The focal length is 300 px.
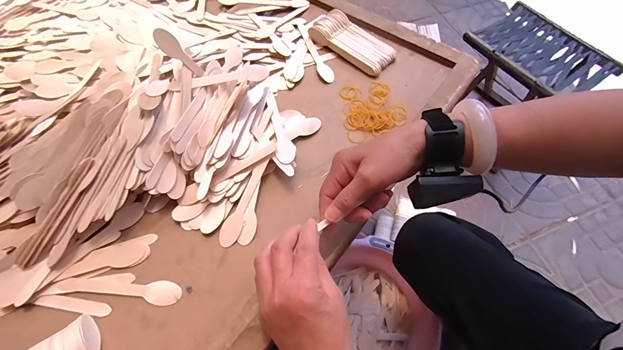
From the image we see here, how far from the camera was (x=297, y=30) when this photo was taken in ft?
1.951

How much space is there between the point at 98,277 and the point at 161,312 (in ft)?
0.331

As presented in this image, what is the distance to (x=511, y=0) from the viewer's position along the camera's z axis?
151.1cm

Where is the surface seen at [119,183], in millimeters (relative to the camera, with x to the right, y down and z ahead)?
(-247, 11, 385)

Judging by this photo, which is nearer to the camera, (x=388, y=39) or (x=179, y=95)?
(x=179, y=95)

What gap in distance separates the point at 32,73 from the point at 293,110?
43.7cm

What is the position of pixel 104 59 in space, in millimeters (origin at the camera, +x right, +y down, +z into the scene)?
(-349, -196, 506)

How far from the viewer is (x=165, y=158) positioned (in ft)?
1.327

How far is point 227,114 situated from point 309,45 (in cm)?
23.3

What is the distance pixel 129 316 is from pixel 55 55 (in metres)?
0.459

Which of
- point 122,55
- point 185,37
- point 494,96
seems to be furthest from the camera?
point 494,96

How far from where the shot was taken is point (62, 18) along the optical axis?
1.990ft

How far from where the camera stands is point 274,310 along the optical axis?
261 millimetres

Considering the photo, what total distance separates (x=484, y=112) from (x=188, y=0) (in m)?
0.660

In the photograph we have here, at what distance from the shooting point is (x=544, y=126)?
0.899ft

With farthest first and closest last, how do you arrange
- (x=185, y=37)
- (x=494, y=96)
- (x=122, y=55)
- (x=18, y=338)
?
(x=494, y=96) > (x=185, y=37) > (x=122, y=55) > (x=18, y=338)

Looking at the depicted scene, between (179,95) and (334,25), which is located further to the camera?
(334,25)

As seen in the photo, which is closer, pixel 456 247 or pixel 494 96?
pixel 456 247

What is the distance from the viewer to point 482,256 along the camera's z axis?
43.7cm

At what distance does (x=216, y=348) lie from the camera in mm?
341

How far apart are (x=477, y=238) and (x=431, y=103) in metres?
0.224

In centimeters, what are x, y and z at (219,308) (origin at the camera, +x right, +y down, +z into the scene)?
(-11.2, 16.2, 36.3)

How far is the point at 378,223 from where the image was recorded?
86.0cm
